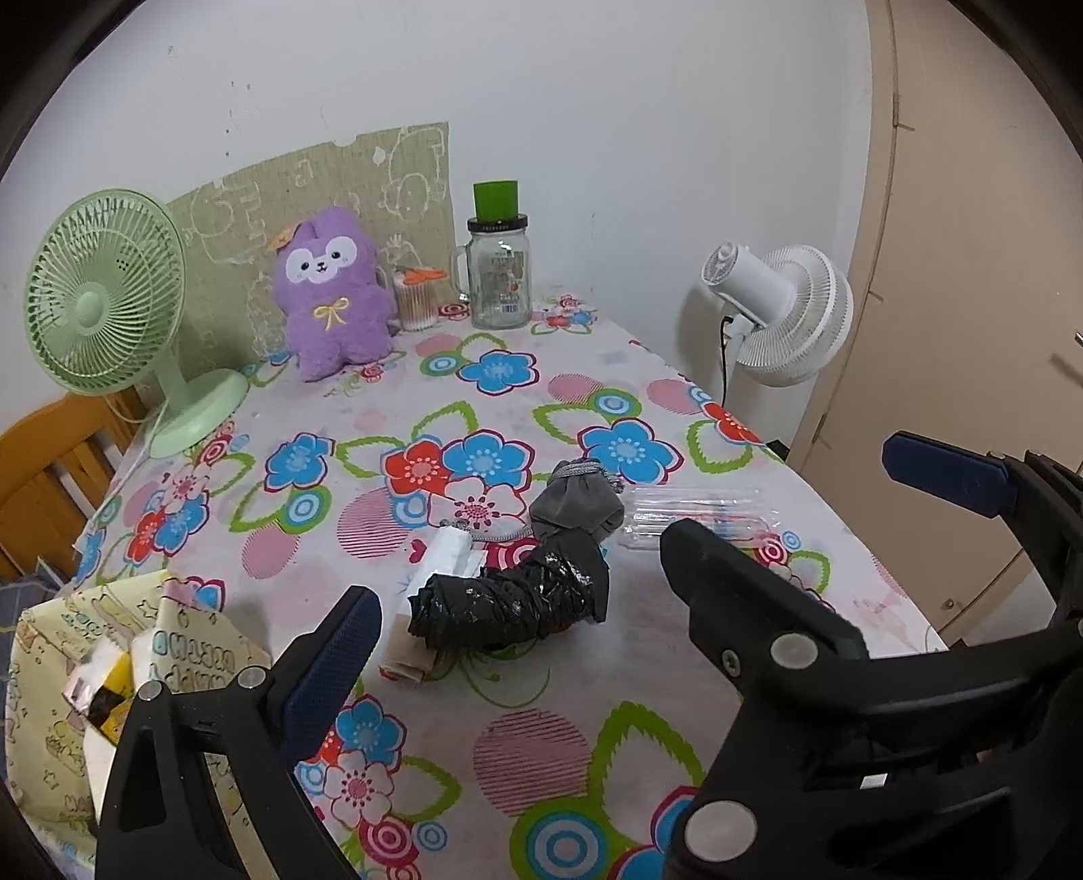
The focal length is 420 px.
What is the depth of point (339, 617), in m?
0.092
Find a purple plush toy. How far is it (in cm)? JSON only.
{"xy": [329, 294], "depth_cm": 40.0}
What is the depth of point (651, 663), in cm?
20.7
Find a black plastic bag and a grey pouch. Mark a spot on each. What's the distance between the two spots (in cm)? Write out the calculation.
Black plastic bag: at (558, 587), depth ≈ 21.1 cm
Grey pouch: at (581, 496), depth ≈ 25.3 cm
Gap across the image ≈ 4.8 cm
Depth gap = 25.3 − 21.1 = 4.2 cm
Distance = √(gap across the image² + depth gap²) = √(4.8² + 4.2²) = 6.4 cm
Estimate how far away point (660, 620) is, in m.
0.225
